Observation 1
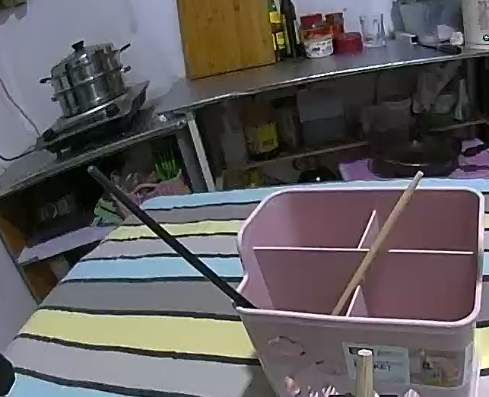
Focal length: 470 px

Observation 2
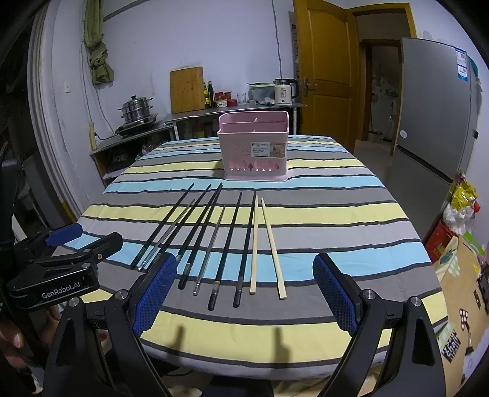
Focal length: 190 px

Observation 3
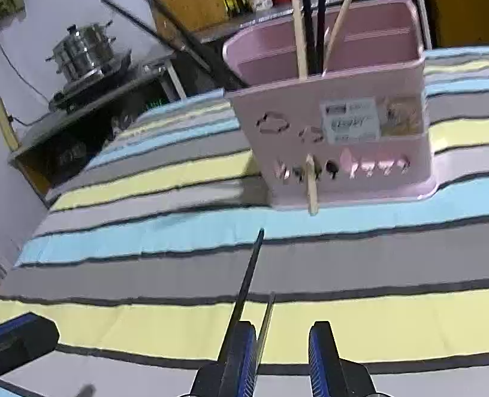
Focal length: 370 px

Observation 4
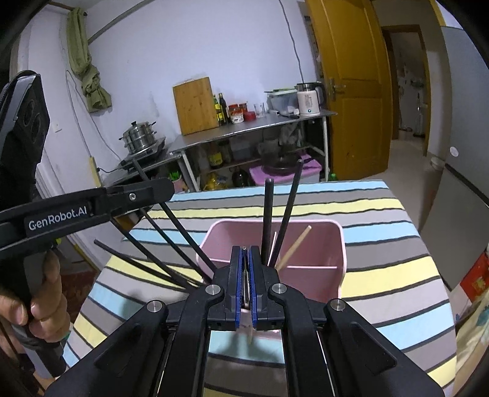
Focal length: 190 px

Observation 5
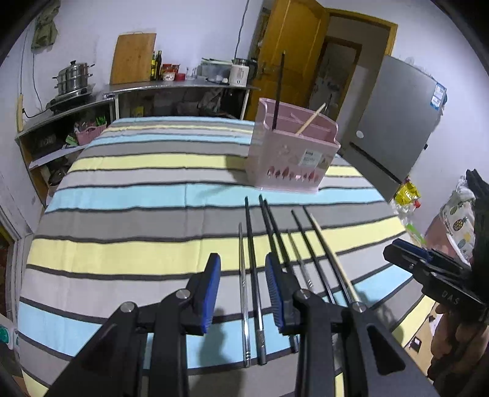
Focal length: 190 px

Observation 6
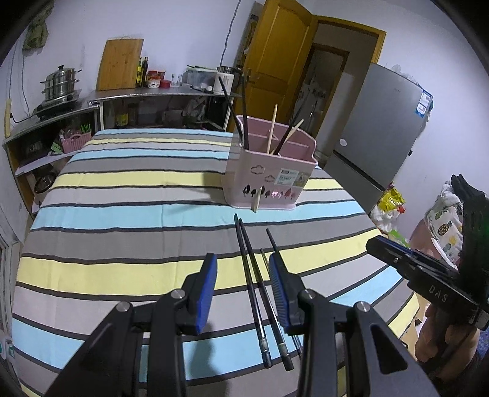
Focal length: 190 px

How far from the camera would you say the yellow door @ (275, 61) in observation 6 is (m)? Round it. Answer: 1.4m.
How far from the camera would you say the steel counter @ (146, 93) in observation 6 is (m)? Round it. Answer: 0.9m.
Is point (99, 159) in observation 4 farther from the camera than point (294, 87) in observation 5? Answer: Nope.
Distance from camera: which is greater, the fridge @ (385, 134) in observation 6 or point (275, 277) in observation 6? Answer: The fridge @ (385, 134) in observation 6.
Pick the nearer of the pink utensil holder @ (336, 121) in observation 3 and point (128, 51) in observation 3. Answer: The pink utensil holder @ (336, 121) in observation 3.
